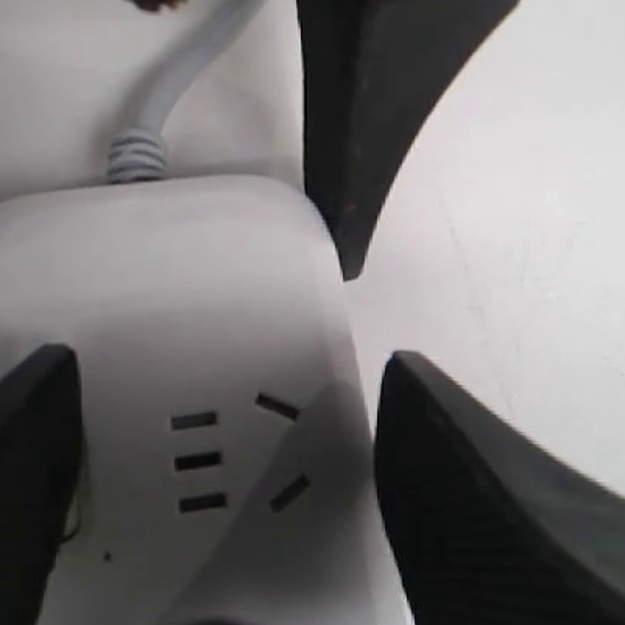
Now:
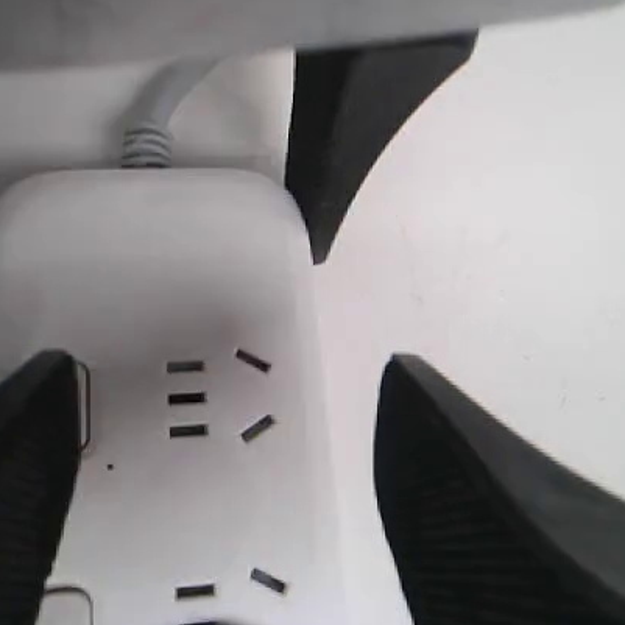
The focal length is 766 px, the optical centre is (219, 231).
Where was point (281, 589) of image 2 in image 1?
out of view
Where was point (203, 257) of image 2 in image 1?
[208, 284]
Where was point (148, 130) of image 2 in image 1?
[138, 138]
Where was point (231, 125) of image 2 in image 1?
[238, 126]
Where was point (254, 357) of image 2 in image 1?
[279, 402]
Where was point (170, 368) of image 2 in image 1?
[175, 425]
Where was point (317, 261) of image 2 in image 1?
[348, 277]
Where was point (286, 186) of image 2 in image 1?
[305, 191]
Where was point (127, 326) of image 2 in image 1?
[119, 376]
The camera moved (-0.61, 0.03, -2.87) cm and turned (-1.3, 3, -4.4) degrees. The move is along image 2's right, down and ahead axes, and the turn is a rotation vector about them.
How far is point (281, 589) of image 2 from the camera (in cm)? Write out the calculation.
Same point in image 1: out of view, so can't triangulate
Estimated depth ≈ 14.5 cm
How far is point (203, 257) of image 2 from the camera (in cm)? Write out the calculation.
Same point in image 1: (208, 284)
Lens distortion: small
With the camera's turn undone = (208, 284) rotated by (1.3, -3, 4.4) degrees = (165, 264)
Shift in x = 165 - 203 = -38 px
Pixels from centre = 165 - 219 = -54 px
Depth = (focal length * move right - pixels from centre * move ahead) / shift = (766 * (-0.61) - (-54) * (-2.87)) / (-38) = (-467.26 - 154.98) / (-38) = -622.24 / (-38) = 16.4 cm
